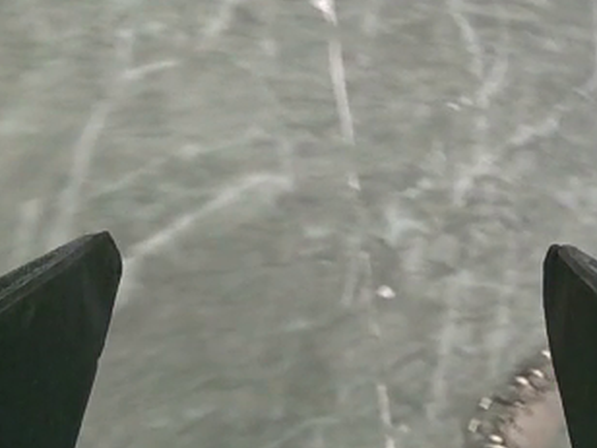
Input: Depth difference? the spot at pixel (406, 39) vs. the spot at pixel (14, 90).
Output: Approximately 9.4 centimetres
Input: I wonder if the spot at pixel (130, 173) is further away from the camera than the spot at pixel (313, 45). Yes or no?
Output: No
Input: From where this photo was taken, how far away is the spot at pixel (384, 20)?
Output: Approximately 41.9 centimetres
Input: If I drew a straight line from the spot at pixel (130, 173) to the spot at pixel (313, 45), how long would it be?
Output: Approximately 12.4 centimetres
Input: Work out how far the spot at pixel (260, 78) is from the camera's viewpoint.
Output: Approximately 37.4 centimetres
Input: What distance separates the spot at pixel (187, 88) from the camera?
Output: Approximately 35.7 centimetres
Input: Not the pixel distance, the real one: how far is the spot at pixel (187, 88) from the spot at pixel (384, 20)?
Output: Approximately 12.8 centimetres
